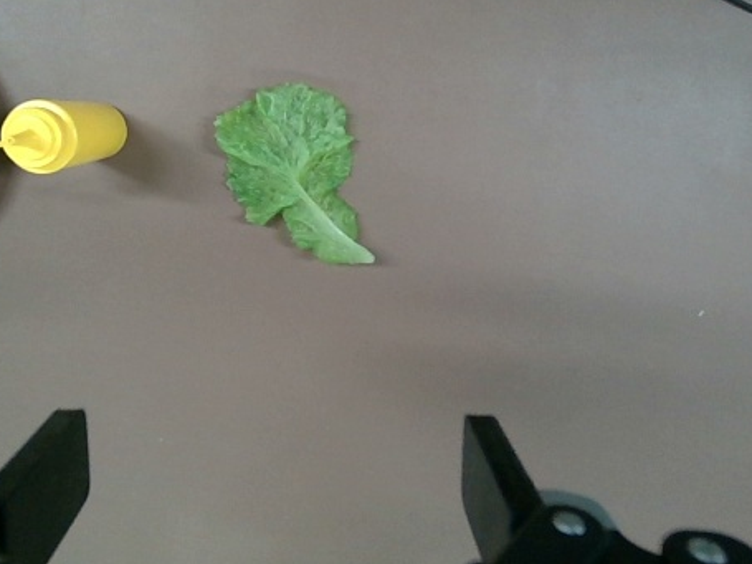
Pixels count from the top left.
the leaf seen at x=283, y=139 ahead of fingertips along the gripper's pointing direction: 38.5 cm
